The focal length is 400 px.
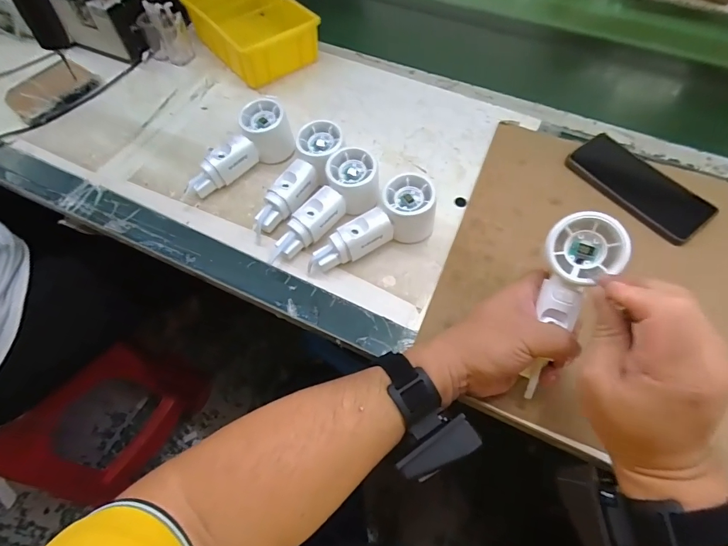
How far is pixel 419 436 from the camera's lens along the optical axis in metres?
0.323

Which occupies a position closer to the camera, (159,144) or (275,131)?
(275,131)

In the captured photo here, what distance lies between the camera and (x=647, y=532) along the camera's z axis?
24.9cm

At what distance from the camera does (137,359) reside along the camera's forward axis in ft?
3.368

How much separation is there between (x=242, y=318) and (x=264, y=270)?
28.95 inches

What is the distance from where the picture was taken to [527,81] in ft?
3.170

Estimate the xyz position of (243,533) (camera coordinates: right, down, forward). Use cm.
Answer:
(-8.0, 17.4, 26.7)

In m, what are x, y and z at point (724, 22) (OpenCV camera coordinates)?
(0.666, -0.464, 0.740)

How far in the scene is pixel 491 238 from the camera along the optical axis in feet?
1.509

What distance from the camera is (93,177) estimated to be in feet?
1.702

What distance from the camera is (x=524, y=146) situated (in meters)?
0.528

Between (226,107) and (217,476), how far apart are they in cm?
51.2

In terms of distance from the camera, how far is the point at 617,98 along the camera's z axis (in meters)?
0.925

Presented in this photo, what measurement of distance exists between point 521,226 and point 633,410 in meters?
0.270

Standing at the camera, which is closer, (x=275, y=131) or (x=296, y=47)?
(x=275, y=131)

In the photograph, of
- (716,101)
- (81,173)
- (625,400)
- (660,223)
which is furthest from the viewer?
(716,101)

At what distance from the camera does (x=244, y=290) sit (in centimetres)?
43.3

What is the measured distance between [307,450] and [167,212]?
34.5cm

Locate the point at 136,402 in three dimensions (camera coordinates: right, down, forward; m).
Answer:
(-0.623, 0.356, 1.098)

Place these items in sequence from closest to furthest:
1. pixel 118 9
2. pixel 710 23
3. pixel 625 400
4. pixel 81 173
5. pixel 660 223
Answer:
pixel 625 400, pixel 660 223, pixel 81 173, pixel 118 9, pixel 710 23

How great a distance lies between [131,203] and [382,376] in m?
0.391

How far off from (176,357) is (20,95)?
0.761 m
